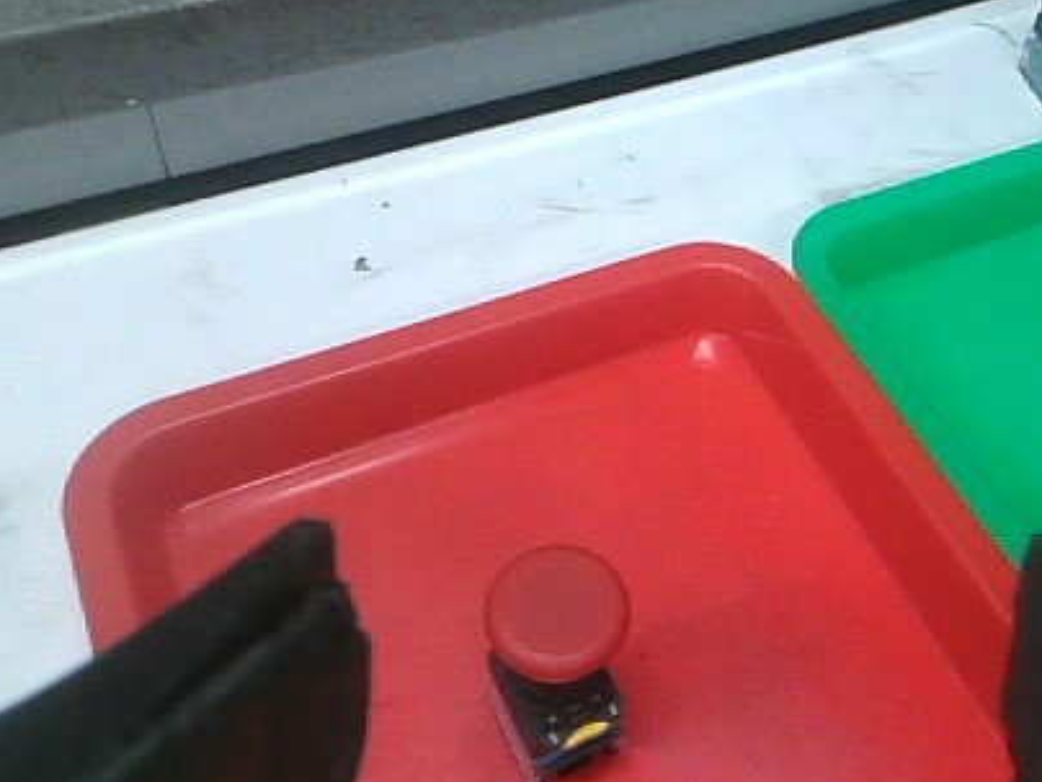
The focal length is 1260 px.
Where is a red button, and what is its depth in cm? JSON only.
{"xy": [555, 610], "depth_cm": 32.7}
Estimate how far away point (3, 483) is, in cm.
42.8
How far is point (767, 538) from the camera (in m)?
0.435
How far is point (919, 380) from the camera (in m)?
0.491
